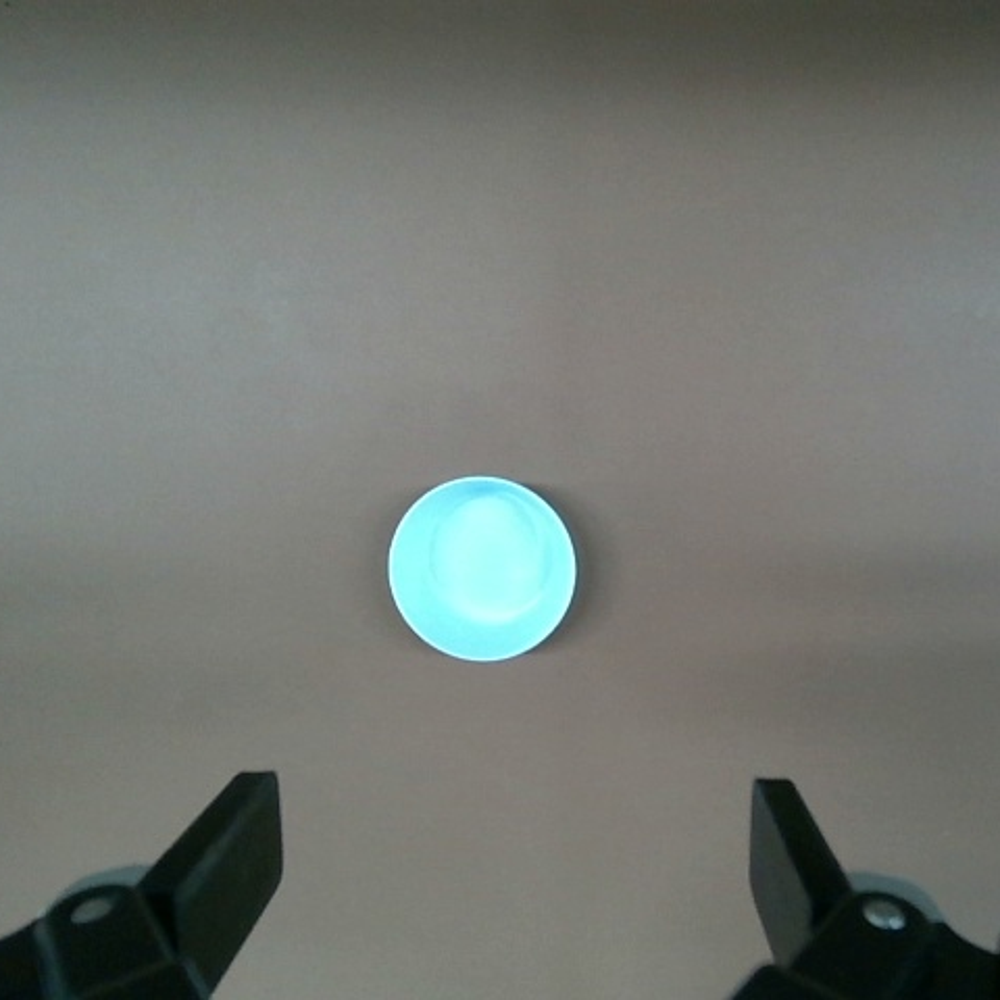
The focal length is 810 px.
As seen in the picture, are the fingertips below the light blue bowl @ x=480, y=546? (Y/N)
Y
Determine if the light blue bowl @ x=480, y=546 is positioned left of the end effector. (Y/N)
Y
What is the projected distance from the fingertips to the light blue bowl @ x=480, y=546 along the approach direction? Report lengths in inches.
about 15.3 inches
